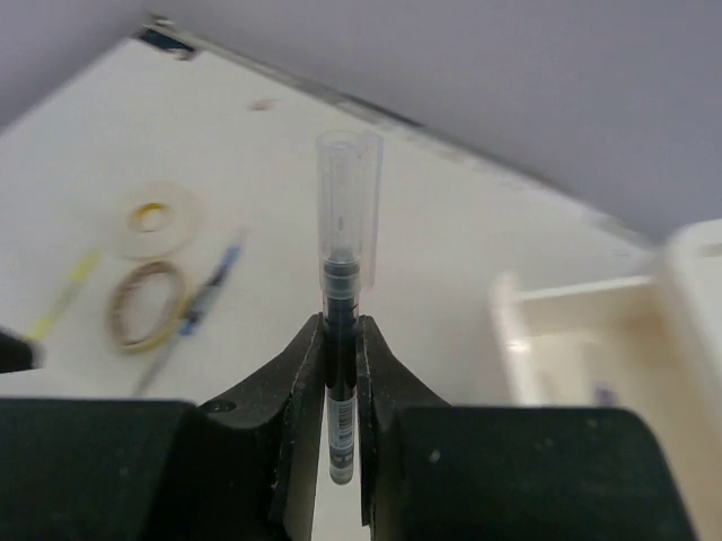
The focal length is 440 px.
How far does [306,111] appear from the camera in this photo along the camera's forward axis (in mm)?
615

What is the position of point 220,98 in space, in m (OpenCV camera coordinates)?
(-0.199, -0.252, 0.620)

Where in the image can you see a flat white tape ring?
(175, 225)

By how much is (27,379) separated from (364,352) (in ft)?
1.56

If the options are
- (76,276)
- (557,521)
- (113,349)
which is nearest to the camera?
(557,521)

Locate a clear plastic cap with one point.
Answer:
[342, 242]

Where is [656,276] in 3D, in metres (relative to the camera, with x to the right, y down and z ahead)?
(0.159, 0.000, 0.237)

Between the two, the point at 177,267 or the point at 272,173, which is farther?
the point at 272,173

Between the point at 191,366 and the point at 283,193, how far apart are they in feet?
0.77

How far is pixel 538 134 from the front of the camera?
535 mm

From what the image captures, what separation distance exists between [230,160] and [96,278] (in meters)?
0.21

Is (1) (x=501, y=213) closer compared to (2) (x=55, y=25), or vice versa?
(1) (x=501, y=213)

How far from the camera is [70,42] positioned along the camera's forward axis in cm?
65.7

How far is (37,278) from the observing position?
0.48 metres

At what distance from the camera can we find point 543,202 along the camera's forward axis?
1.831 feet

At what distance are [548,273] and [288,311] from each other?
0.985 ft

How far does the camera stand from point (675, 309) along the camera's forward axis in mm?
224

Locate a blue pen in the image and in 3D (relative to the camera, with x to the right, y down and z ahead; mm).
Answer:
(214, 282), at (-163, 6, 491)

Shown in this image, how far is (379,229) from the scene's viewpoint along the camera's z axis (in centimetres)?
52.9

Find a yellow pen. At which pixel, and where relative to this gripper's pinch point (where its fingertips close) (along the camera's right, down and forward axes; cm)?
[68, 295], offset (-31.4, 0.4, 32.8)

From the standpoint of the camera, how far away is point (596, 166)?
0.53 m
